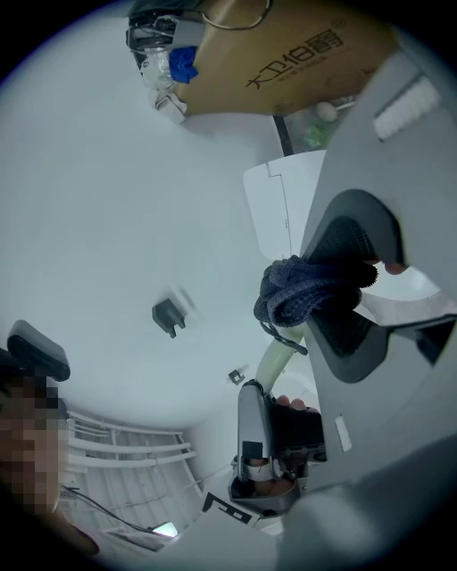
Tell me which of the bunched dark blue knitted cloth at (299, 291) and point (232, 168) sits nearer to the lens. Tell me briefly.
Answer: Closer: the bunched dark blue knitted cloth at (299, 291)
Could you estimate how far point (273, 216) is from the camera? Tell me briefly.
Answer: Estimated at 46.9 cm.
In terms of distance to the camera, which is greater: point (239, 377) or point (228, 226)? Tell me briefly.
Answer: That would be point (239, 377).
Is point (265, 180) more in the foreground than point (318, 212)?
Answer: no
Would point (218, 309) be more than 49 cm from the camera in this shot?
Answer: yes
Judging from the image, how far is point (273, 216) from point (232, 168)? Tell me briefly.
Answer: The distance is about 32.6 cm.
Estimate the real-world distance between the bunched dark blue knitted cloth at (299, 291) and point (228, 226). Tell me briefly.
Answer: Close to 63.0 cm.
